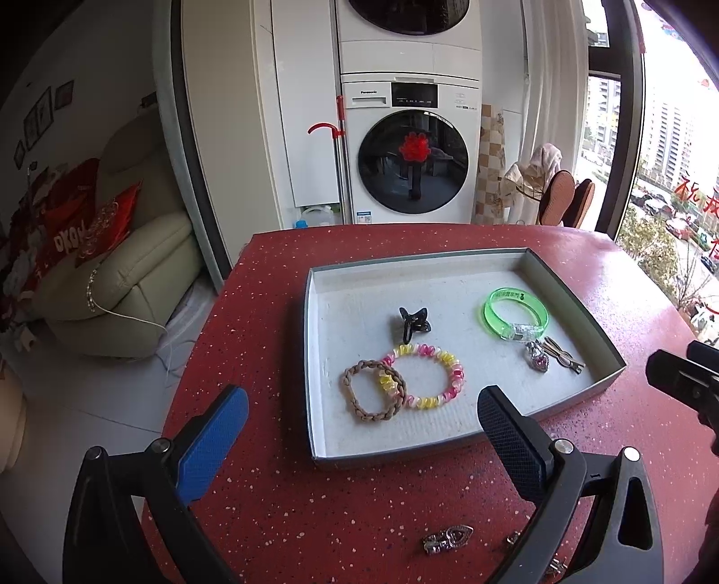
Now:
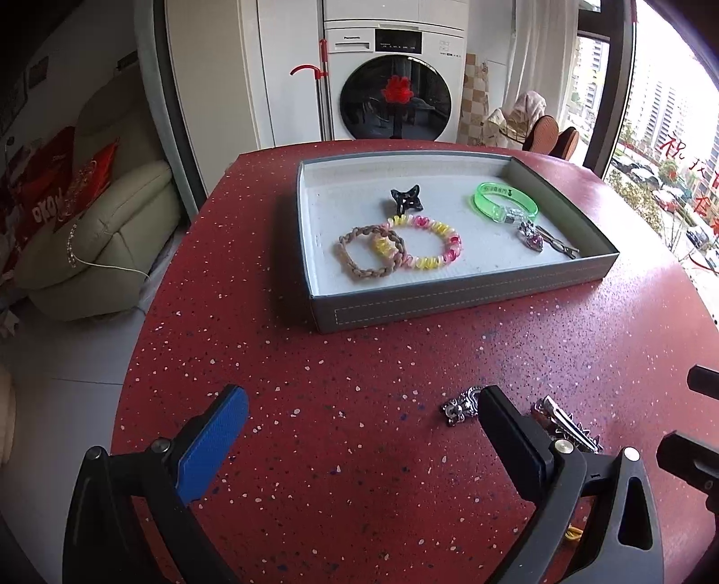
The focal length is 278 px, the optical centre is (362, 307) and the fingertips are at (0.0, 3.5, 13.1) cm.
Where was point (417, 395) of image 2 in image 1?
[403, 529]
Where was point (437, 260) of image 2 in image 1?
[437, 400]
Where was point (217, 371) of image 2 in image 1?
[234, 490]
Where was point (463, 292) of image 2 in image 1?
[457, 437]
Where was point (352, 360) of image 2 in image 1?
[350, 497]
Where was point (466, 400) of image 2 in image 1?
[444, 536]
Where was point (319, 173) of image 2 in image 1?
[329, 280]
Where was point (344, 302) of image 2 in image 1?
[344, 460]
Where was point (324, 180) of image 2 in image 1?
[335, 286]
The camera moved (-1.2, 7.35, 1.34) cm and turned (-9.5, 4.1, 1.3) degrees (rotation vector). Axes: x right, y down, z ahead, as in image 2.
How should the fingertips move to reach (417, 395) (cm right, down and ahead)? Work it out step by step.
In image 1: (403, 529)
Lens distortion: too large to triangulate
Estimated depth ≈ 15.2 cm
Right of the camera ≈ 3.2 cm
Down from the camera ≈ 5.1 cm
From the fingertips = (right, down, depth) - fingertips = (3.2, 5.1, 15.2) - (0.0, 3.5, 13.1) = (3.2, 1.6, 2.1) cm
Between the fingers? no
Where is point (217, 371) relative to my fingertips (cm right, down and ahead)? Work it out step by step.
In image 1: (234, 490)
Lens distortion: too large to triangulate
Estimated depth ≈ 16.4 cm
Right of the camera ≈ -9.7 cm
Down from the camera ≈ 4.3 cm
From the fingertips = (right, down, depth) - fingertips = (-9.7, 4.3, 16.4) - (0.0, 3.5, 13.1) = (-9.7, 0.8, 3.3) cm
Between the fingers? no
